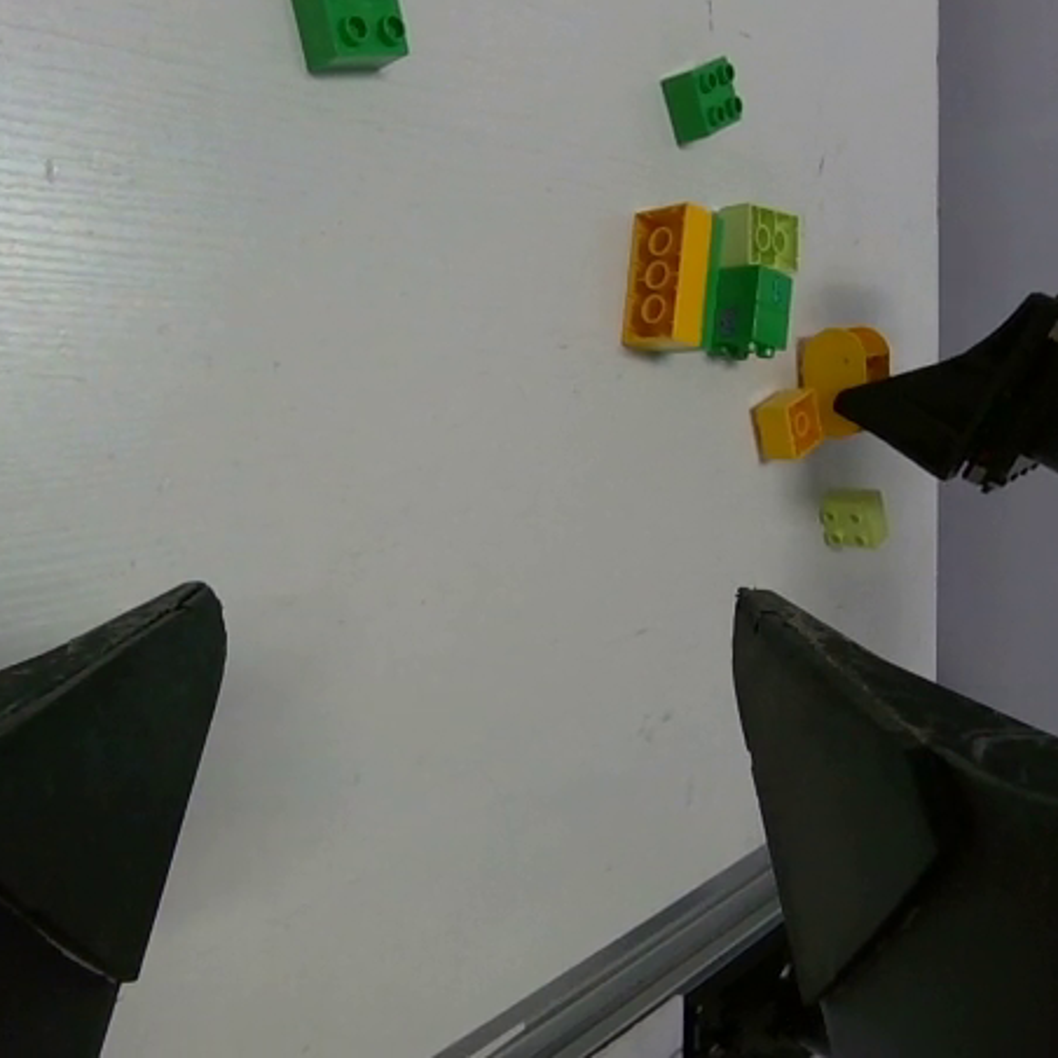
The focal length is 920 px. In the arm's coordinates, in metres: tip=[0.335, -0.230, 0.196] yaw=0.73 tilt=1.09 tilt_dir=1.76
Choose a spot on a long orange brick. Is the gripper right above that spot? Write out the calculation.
Long orange brick: at (668, 277)
Spot straight below the gripper: (78, 551)
Offset right in the image ≈ 0.251 m
Offset up in the image ≈ 0.117 m
Image right, in the arm's axes = (cos(yaw), sin(yaw)) = (cos(0.73), sin(0.73)) = (0.745, 0.667)
Image up, in the arm's axes = (-sin(yaw), cos(yaw)) = (-0.667, 0.745)
Move = offset right × image right + offset up × image up = 0.251 × (0.745, 0.667) + 0.117 × (-0.667, 0.745) = (0.109, 0.255) m
New position = tip + move = (0.335, -0.230) + (0.109, 0.255) = (0.444, 0.025) m
Length of the move = √(0.109² + 0.255²) = 0.277 m
Lined up (within 0.02 m)? 0.277 ≥ 0.02, so no
